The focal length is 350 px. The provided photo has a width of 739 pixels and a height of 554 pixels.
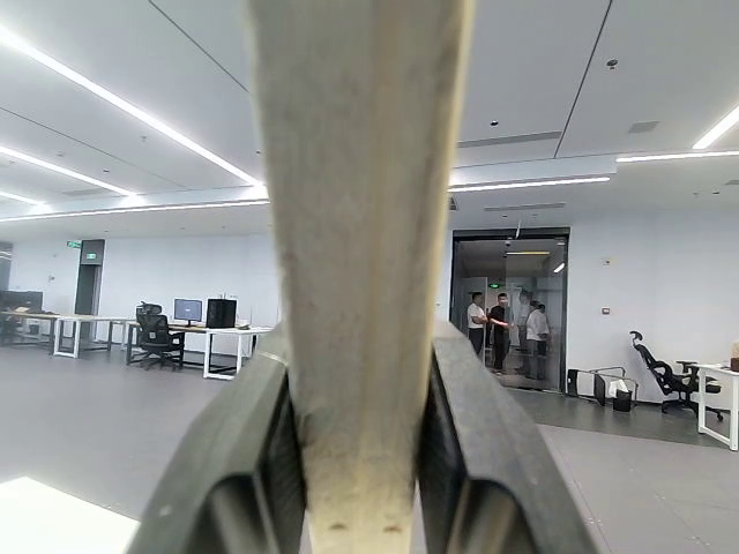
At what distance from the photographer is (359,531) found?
7.9 centimetres

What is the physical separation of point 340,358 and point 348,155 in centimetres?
3.2

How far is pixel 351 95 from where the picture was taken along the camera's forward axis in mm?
44

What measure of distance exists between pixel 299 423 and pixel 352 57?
57mm

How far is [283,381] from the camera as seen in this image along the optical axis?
2.52 inches

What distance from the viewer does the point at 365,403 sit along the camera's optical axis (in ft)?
0.204

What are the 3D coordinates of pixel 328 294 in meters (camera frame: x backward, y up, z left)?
(-0.055, 0.000, 0.006)

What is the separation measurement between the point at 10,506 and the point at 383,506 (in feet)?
2.667

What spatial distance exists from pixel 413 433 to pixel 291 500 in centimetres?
2.6

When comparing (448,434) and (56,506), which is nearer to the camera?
(448,434)

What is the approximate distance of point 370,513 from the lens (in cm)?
7.5

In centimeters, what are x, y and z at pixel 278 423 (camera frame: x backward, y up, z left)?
(-5.8, -2.1, 1.5)

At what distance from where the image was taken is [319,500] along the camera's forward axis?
0.239 ft

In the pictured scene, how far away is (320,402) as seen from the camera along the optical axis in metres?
0.062

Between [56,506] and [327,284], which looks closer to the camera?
[327,284]

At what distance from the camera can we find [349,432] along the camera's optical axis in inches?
2.55

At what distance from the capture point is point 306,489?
71mm

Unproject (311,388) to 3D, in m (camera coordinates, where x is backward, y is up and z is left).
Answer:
(-0.061, -0.016, 0.010)

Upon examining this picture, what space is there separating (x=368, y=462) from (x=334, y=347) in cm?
2.6

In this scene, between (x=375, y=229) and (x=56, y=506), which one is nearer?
(x=375, y=229)
